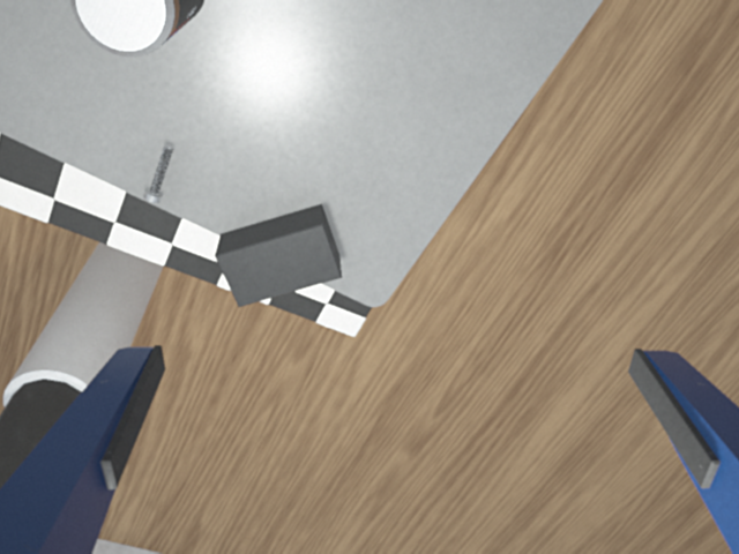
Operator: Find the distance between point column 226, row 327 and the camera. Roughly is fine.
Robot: 4 feet
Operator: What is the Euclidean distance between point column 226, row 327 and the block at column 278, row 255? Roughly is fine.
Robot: 3 feet
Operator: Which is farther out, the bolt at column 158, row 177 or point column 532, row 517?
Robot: point column 532, row 517
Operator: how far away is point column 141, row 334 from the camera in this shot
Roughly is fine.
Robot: 4 feet
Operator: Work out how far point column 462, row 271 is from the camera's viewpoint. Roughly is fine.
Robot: 4 feet
